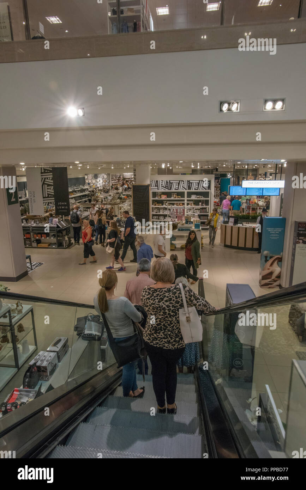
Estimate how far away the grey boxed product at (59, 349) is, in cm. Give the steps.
Endpoints: (67, 337), (59, 362)
Real span ≈ 31.0 cm
Apparent span = √((67 − 59)² + (362 − 337)²) = 26 px
Focal length ≈ 290 px
Depth = focal length × real span / apparent span = 290 × 31.0 / 26 = 345.8 cm
